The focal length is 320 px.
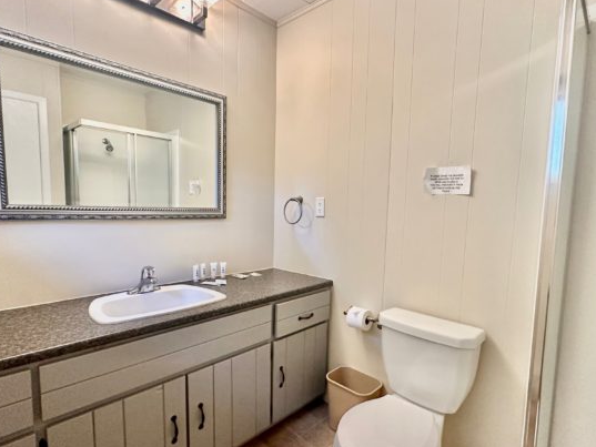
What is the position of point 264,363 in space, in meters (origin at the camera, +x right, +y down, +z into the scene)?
(-0.17, 0.76, 1.71)

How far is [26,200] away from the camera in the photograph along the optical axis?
1.47m

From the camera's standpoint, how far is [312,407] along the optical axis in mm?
2055

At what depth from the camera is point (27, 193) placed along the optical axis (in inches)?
58.0

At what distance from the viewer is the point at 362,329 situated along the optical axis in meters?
1.81

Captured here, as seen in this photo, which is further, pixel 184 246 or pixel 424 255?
pixel 184 246

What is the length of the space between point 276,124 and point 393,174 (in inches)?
40.7

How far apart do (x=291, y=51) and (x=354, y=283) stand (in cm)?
162

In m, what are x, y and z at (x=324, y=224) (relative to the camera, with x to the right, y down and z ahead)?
(0.18, 0.01, 2.07)

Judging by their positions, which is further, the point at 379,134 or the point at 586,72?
the point at 379,134

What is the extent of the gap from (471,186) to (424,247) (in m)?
0.37

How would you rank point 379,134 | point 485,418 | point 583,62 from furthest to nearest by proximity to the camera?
point 379,134 → point 485,418 → point 583,62

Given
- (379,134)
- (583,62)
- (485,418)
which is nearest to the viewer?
(583,62)

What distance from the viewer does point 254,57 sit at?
225cm

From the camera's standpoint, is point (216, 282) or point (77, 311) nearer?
point (77, 311)

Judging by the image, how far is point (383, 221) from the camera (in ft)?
5.81

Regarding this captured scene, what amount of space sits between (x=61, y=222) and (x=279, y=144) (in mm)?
1374

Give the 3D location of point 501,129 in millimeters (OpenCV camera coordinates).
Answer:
(883, -405, 1354)

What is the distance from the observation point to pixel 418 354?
1402 millimetres

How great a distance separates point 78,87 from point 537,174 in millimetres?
2077

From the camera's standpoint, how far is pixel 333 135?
6.60 feet

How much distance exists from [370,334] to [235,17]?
215 centimetres

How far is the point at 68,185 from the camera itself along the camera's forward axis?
5.17 feet
